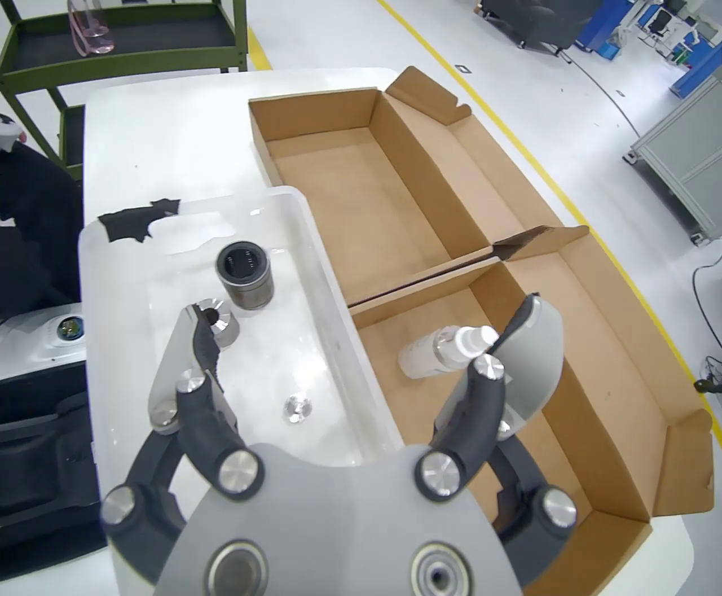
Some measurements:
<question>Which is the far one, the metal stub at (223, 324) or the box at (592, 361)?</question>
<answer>the box</answer>
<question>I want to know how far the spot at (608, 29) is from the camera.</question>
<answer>250.1 cm</answer>
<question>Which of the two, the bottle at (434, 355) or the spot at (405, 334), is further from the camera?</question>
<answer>the spot at (405, 334)</answer>
